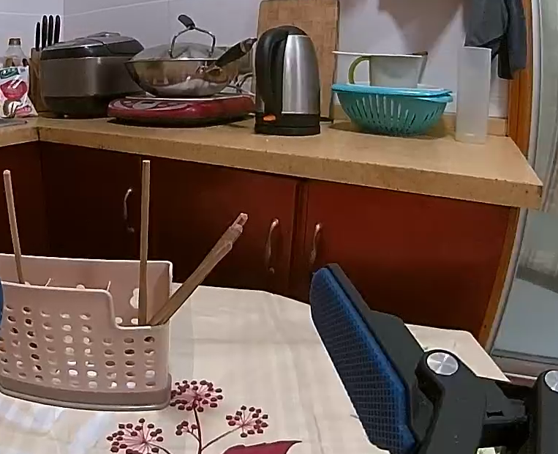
**Is pixel (473, 284) nearer the camera than pixel (33, 57) is?**
Yep.

**Tell me which of pixel (105, 448) and pixel (321, 294) sits nearer to the lens.**
Pixel (321, 294).

**how much further is pixel (428, 179) than pixel (343, 324) from the cam**
Approximately 22.7 in.

